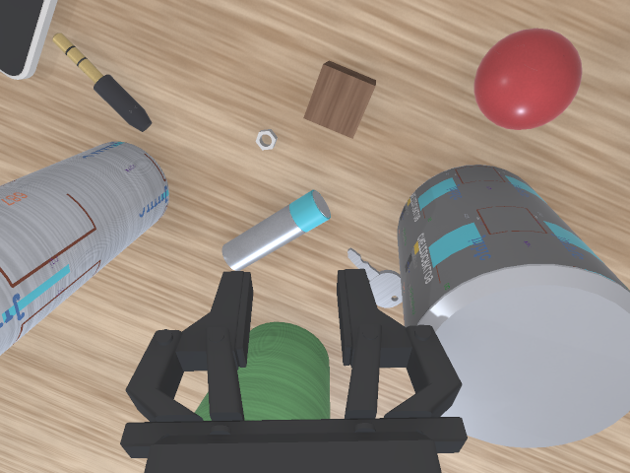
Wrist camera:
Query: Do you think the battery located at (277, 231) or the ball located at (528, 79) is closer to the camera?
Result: The ball.
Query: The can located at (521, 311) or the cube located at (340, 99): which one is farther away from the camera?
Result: The cube.
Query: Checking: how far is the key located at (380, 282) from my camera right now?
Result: 251 mm.
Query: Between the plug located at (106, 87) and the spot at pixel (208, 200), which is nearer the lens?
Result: The plug located at (106, 87).
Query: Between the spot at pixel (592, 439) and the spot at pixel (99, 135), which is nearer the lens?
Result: The spot at pixel (99, 135).
